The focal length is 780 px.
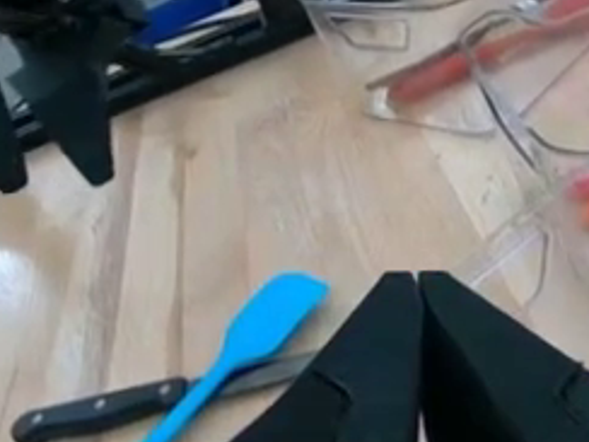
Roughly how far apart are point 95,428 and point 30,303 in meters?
0.169

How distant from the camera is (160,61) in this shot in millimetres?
781

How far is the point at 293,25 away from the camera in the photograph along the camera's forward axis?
768 millimetres

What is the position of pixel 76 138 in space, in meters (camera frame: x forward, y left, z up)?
(0.353, 0.098, 0.038)

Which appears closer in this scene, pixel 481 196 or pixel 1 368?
pixel 481 196

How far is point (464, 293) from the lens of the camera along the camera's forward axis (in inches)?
3.78

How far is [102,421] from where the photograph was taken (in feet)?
1.432

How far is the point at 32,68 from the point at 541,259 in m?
0.274

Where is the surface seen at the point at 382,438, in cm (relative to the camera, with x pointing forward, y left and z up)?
(6.1, -0.7, -1.7)

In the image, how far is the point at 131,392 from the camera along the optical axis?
440 millimetres

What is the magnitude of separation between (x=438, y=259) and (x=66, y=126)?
0.215 metres

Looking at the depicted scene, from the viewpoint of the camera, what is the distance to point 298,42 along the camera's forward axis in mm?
777

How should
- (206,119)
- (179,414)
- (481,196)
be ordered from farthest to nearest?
(206,119)
(481,196)
(179,414)

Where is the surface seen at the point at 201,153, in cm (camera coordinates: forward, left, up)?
(66.5, 7.8, 5.9)

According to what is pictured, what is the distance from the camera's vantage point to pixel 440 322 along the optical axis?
0.282 feet

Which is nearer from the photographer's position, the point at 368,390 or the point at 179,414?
the point at 368,390

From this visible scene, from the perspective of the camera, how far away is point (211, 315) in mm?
484

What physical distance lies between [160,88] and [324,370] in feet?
2.454

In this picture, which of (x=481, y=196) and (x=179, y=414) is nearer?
(x=179, y=414)

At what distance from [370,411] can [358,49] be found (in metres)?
0.566

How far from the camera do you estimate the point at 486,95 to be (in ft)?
1.759

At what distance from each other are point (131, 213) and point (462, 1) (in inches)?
14.21

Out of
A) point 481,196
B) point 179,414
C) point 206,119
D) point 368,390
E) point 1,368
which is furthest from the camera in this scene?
point 206,119
